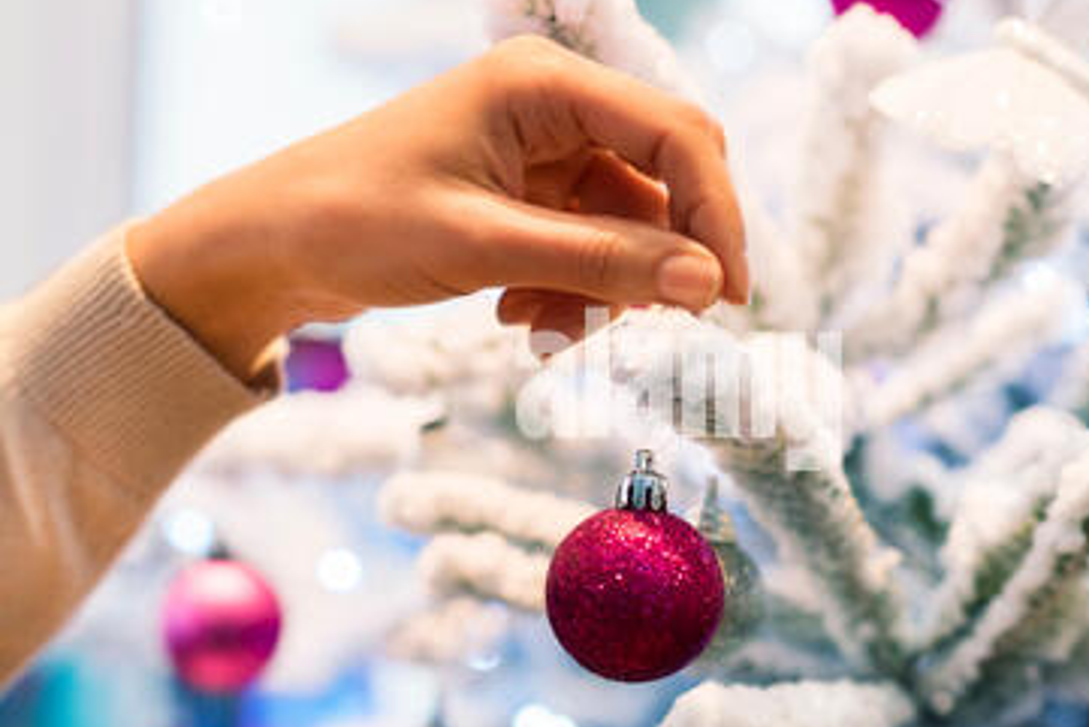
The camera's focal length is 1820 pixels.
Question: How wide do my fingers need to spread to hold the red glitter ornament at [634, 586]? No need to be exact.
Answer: Roughly 2 inches

